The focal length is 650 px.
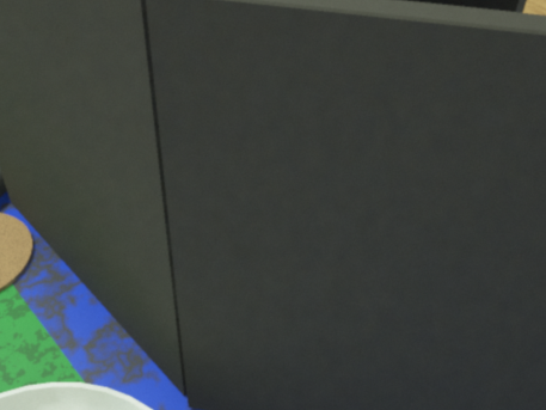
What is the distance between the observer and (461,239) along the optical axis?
0.304 meters

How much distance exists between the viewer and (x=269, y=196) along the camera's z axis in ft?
1.008

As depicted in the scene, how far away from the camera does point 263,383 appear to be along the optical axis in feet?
1.387

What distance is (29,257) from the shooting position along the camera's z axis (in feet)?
1.814

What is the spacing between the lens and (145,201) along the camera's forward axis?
35.4 cm

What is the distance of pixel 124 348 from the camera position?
19.63 inches

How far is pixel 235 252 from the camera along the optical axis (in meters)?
0.340

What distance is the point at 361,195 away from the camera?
0.971 feet

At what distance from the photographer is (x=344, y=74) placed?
0.254 m
